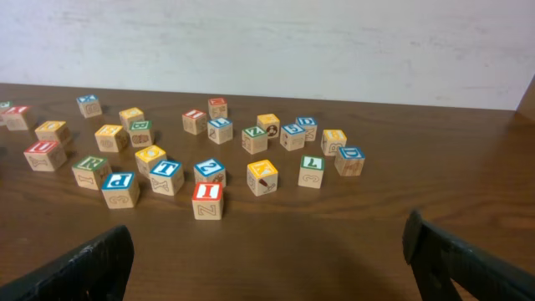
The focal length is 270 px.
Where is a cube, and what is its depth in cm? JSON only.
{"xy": [262, 174], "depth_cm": 32.8}
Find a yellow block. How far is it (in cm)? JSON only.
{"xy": [153, 151], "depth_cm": 35.7}
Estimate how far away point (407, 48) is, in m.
0.542
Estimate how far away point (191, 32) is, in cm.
53.9
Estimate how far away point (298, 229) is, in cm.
29.8
